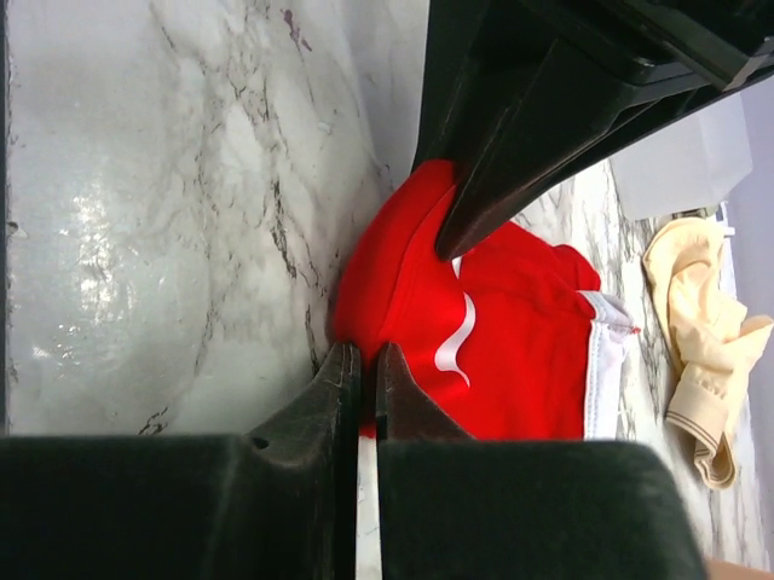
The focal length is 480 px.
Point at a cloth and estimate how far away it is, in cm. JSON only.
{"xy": [716, 347], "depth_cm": 35.8}
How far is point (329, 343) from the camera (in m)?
0.156
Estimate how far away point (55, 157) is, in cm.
10.8
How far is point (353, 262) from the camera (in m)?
0.147
